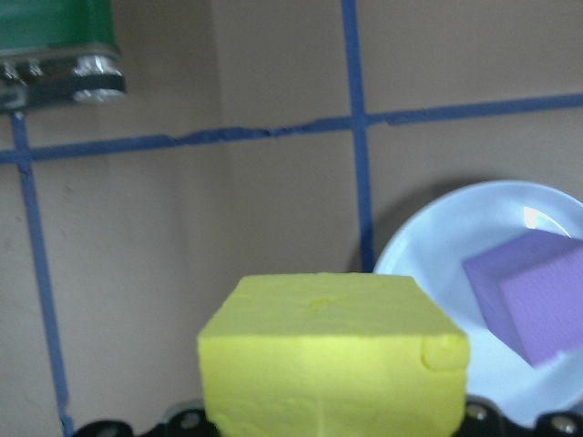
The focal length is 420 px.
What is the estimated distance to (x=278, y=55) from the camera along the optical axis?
291 millimetres

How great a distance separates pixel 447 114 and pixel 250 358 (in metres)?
0.250

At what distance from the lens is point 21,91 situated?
23.2 cm

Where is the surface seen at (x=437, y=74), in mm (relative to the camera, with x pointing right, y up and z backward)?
(99, 100, -293)

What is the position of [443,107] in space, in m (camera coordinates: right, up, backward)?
(0.104, 0.077, -0.296)

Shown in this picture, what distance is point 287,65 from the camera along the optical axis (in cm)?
29.2

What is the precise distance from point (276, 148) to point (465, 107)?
0.445 feet

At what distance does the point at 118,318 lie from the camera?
1.039 feet

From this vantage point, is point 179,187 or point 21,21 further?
point 179,187

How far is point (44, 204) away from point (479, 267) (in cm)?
31.2

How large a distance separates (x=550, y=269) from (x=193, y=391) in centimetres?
26.4

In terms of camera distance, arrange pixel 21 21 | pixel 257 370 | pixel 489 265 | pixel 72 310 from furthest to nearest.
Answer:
pixel 72 310
pixel 489 265
pixel 21 21
pixel 257 370

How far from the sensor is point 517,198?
296 mm

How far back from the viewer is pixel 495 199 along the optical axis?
29.7 centimetres

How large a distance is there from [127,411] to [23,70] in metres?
0.253

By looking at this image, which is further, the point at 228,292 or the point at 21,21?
the point at 228,292

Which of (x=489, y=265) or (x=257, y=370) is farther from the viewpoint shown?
(x=489, y=265)

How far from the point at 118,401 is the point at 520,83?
0.379 meters

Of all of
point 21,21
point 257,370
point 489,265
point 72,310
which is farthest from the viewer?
point 72,310

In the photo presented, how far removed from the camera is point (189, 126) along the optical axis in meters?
0.298

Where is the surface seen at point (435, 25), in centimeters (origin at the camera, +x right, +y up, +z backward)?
(9.6, 13.3, -28.9)

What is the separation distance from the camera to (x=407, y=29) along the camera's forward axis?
28.9 cm

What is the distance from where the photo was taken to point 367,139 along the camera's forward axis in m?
0.299
